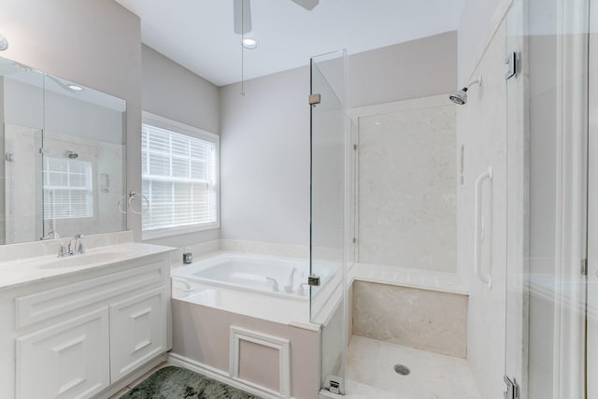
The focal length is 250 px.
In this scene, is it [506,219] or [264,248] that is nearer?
[506,219]

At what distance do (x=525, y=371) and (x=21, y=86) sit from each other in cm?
292

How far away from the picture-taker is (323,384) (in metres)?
1.48

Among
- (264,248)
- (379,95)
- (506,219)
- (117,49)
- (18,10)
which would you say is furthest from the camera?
(264,248)

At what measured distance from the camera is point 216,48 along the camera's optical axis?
2.62m

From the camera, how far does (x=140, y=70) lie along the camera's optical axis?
2250 mm

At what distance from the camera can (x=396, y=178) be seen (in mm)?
2598

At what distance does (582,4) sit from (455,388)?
2007mm

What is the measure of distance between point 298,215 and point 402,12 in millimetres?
2210

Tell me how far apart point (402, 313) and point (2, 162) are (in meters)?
2.90

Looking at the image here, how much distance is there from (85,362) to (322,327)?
51.8 inches

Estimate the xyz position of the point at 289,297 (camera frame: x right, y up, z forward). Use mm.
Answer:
(-75, -751, 1923)

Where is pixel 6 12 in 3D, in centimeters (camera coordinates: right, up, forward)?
(-175, 112, 150)

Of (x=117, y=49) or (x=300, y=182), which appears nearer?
(x=117, y=49)

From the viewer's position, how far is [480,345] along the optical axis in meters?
1.55

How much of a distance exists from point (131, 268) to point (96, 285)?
0.20 metres

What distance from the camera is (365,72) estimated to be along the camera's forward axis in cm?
277

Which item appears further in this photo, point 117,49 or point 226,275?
point 226,275

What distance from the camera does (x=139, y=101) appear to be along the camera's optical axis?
7.36 feet

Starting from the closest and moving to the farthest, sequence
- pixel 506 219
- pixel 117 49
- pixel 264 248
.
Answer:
pixel 506 219, pixel 117 49, pixel 264 248

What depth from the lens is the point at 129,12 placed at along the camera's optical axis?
213 centimetres

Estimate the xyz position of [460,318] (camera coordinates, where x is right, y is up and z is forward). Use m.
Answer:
(1.25, -0.92, 1.95)

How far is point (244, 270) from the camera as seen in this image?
305 centimetres
